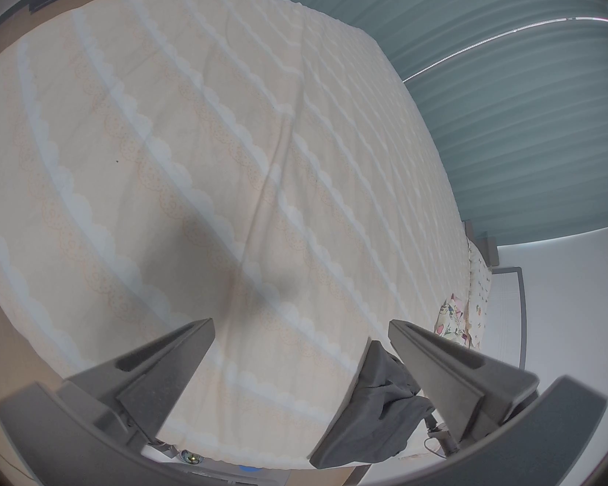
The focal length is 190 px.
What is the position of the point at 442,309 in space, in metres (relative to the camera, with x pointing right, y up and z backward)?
(0.453, -0.223, -0.531)

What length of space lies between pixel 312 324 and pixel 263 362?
0.216 ft

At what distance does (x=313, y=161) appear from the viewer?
224 mm

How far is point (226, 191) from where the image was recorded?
0.15 meters

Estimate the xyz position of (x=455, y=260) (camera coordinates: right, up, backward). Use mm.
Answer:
(743, -95, -788)

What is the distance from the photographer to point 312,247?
0.684 ft

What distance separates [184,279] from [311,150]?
0.655 ft

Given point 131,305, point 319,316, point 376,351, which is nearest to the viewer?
point 131,305

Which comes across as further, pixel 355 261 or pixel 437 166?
pixel 437 166

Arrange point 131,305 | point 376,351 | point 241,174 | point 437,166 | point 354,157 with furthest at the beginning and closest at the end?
point 437,166
point 354,157
point 376,351
point 241,174
point 131,305

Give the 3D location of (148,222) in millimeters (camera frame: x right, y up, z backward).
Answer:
(-110, 13, -111)

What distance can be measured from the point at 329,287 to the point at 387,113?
50.4 centimetres

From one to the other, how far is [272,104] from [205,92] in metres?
0.08

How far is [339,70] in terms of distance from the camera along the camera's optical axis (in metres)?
0.32

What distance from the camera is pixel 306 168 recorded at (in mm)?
215

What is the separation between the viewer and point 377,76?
0.48 meters

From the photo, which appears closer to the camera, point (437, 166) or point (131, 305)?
point (131, 305)

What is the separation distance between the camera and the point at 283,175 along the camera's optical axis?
19.3 cm

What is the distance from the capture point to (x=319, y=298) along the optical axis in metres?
0.21

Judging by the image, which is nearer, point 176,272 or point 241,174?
point 176,272

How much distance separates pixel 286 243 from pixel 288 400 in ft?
0.54

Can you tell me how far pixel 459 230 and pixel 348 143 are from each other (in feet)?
3.77

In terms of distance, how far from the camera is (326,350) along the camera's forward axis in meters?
0.21
